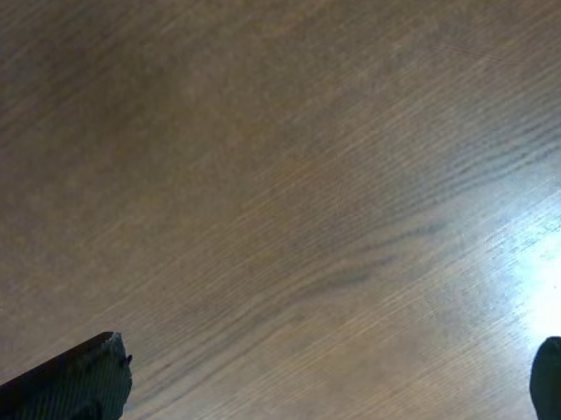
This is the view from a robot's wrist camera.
The estimated depth of the spot at pixel [119, 158] from the camera is 243 mm.
Straight-line distance, the spot at pixel [534, 136] to the spot at pixel [510, 230]: 54 mm.
In camera coordinates, the spot at pixel [510, 230] has a depth of 234 mm.
The straight-line distance between the spot at pixel [170, 246] and the spot at pixel [183, 0] is 130 mm.
When the spot at pixel [534, 136] and the spot at pixel [313, 336] are compared by distance to the camera, the closer is the spot at pixel [534, 136].
